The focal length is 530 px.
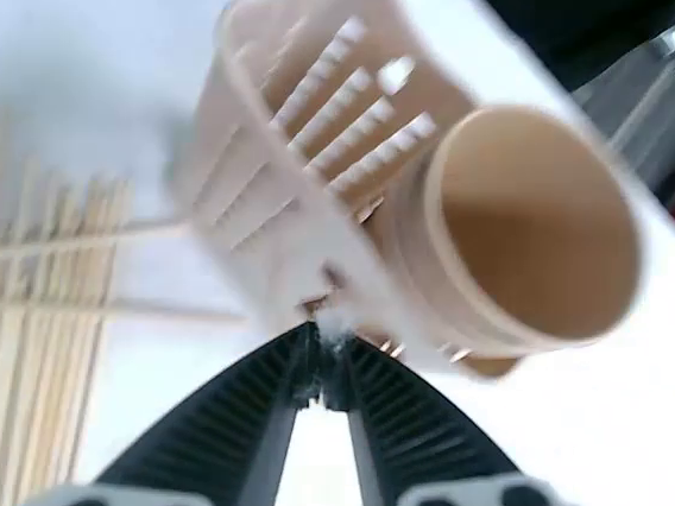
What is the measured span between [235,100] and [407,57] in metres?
0.071

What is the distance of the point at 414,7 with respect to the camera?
0.381 meters

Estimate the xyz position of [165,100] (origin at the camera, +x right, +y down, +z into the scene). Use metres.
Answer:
(-0.099, -0.088, 0.314)

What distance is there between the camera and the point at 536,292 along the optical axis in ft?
0.604

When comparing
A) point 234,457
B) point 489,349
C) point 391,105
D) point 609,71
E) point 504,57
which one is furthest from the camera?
point 609,71

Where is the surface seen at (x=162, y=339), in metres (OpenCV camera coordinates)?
(-0.096, 0.047, 0.297)

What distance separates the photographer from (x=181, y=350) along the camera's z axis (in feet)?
0.982

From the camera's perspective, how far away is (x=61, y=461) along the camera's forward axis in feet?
0.897

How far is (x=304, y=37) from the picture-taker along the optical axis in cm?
22.0

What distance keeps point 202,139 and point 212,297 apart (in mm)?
114

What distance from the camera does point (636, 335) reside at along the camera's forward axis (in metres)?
0.406

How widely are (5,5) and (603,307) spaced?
0.326 meters

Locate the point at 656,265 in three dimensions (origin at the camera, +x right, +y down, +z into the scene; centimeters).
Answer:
(25.5, 1.0, 42.3)

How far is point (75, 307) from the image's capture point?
28.4 cm

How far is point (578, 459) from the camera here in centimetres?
37.6

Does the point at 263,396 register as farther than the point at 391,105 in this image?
No

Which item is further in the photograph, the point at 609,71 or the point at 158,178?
the point at 609,71

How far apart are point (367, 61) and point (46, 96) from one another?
0.602 ft

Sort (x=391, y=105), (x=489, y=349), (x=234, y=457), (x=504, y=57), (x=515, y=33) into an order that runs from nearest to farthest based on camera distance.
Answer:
(x=234, y=457) < (x=489, y=349) < (x=391, y=105) < (x=504, y=57) < (x=515, y=33)

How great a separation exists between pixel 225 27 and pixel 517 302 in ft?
0.430

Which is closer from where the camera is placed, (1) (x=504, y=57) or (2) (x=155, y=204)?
(2) (x=155, y=204)

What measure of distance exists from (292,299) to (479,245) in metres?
0.092

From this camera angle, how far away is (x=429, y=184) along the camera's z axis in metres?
0.148
